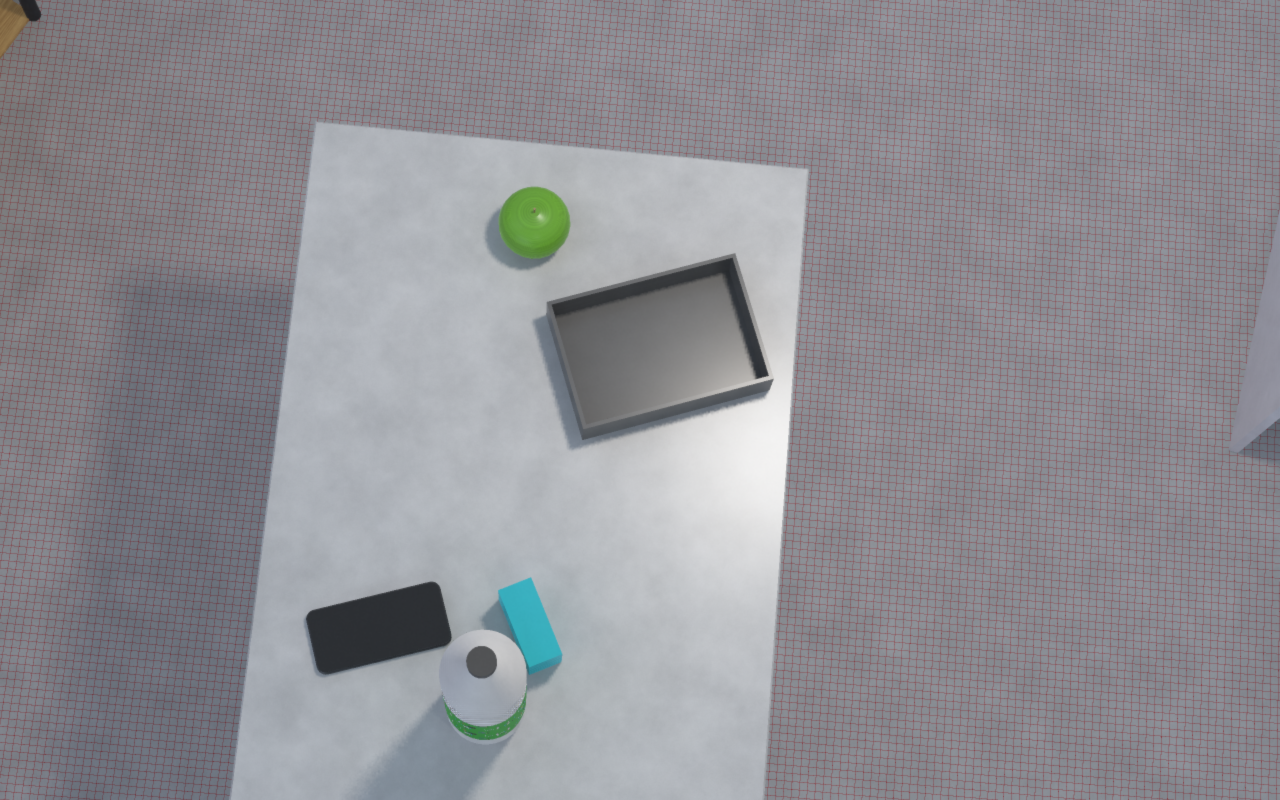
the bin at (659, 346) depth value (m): 2.80
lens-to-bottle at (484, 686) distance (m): 2.42
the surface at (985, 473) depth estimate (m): 3.48
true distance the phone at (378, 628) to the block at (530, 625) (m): 0.17
